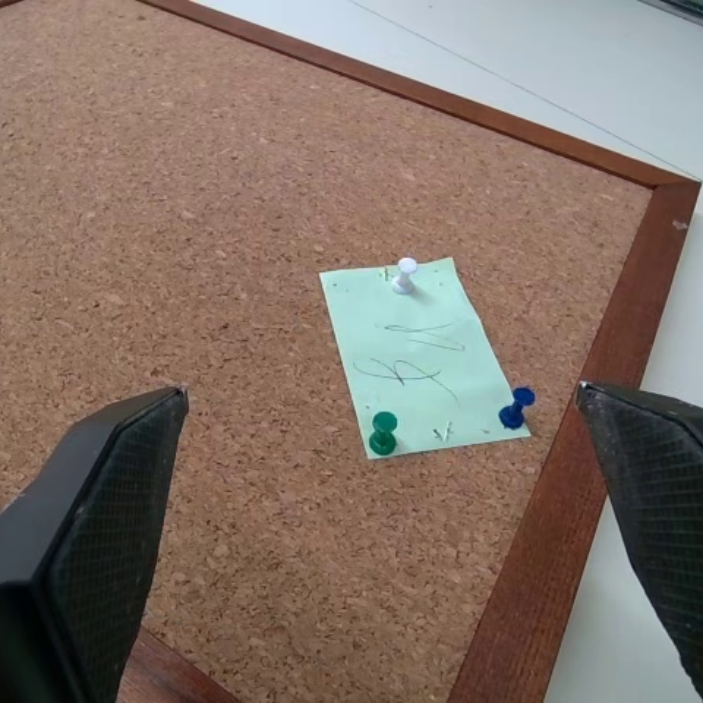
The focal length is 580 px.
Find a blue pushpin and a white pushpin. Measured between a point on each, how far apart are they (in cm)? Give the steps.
Blue pushpin: pixel (517, 409), depth ≈ 17.0 cm
White pushpin: pixel (406, 273), depth ≈ 19.8 cm
Difference in the image plane ≈ 5.3 cm
Depth difference = 19.8 - 17.0 = 2.8 cm
Total distance = sqrt(difference in the image plane^2 + depth difference^2) = sqrt(5.3^2 + 2.8^2) = 6.0 cm
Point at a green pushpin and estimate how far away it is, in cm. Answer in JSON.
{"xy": [385, 434], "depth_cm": 16.2}
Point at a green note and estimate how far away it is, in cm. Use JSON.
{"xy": [418, 356], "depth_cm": 18.7}
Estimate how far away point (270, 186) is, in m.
0.24
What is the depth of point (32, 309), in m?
0.18
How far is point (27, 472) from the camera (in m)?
0.15
